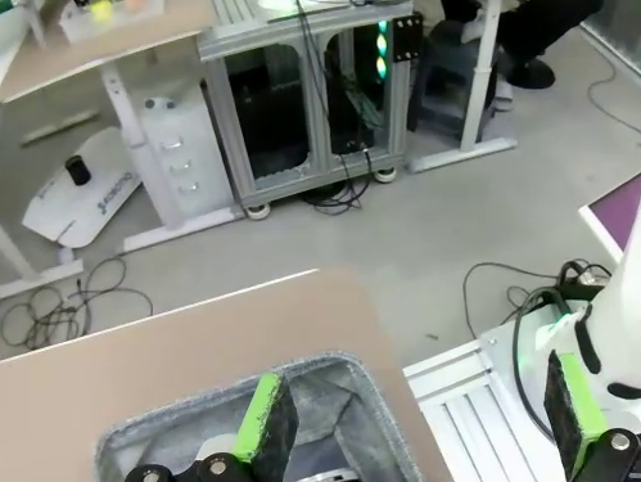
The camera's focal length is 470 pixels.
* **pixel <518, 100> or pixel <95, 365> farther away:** Pixel <518, 100>.
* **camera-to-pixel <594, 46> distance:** 2.3 m.
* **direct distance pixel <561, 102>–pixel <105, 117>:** 2.2 m.
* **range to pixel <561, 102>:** 2.0 m.
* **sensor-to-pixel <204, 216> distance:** 1.6 m.
